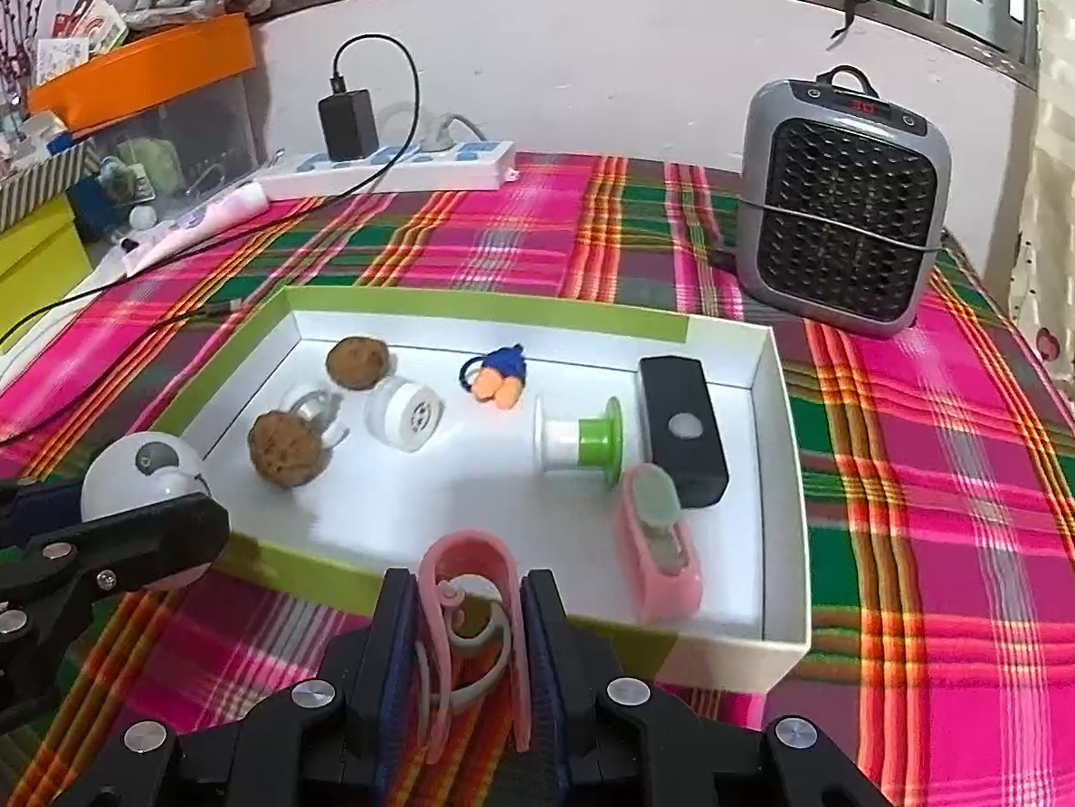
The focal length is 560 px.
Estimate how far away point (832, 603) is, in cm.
15.5
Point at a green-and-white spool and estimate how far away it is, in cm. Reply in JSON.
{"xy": [564, 441], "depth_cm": 18.7}
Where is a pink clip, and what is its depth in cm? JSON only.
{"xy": [468, 552], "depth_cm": 11.9}
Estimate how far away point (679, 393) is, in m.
0.201
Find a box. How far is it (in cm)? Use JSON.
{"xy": [36, 262], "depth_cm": 38.7}
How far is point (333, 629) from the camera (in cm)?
17.5
